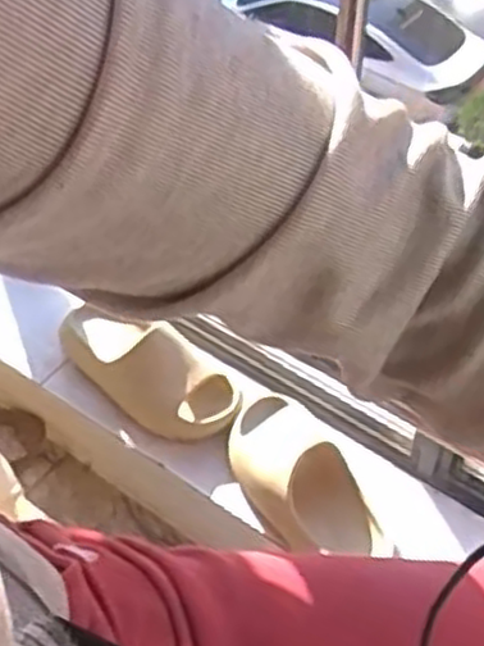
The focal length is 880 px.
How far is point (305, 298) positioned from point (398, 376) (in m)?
0.065

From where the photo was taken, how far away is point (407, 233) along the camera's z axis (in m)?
0.288

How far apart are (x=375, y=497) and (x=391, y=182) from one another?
87.6 cm

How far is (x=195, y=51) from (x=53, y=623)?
11.81 inches

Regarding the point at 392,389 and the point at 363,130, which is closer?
the point at 363,130

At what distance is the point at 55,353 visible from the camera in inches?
46.88

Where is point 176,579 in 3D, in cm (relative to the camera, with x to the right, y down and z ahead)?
(-3.8, 15.3, 54.5)

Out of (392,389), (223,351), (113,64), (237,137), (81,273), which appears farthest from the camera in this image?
(223,351)

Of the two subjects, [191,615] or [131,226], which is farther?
[191,615]

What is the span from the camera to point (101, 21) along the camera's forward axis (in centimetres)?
22.3

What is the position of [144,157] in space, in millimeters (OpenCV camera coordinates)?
(-26, -45, 239)

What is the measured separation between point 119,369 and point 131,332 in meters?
0.050

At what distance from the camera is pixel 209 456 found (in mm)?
1096

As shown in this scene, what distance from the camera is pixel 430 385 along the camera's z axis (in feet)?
1.055

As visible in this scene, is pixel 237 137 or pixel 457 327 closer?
pixel 237 137

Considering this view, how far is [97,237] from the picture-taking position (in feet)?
0.871

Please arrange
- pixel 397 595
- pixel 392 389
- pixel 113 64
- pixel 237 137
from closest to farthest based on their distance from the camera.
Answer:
pixel 113 64, pixel 237 137, pixel 392 389, pixel 397 595

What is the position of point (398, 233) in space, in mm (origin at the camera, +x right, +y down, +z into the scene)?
(52, -29, 288)

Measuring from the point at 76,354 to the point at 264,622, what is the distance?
70.6cm

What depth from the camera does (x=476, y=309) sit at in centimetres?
29.3

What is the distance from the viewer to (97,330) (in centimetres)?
116.2

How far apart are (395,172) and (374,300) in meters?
0.044

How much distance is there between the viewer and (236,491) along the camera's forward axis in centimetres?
107.1
